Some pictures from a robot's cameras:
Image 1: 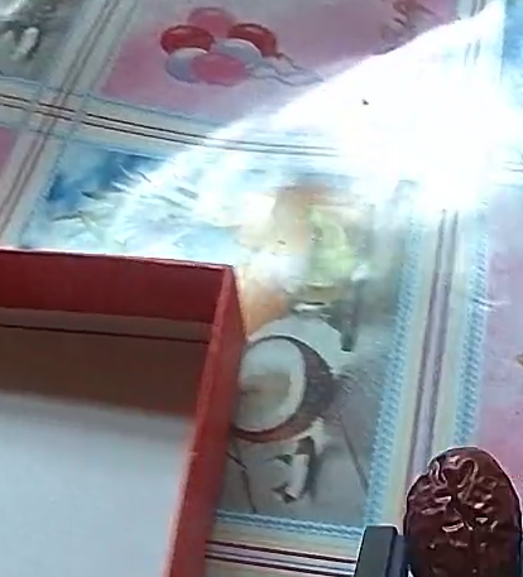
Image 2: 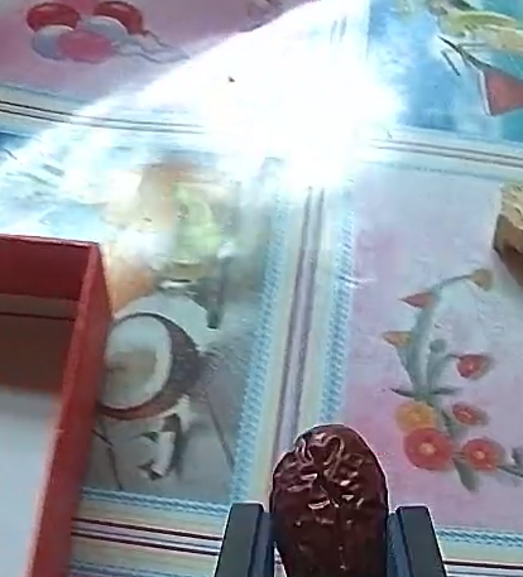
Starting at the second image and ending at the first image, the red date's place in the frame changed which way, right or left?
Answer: right
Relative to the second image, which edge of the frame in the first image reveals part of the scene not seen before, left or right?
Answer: left
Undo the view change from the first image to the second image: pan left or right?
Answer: left
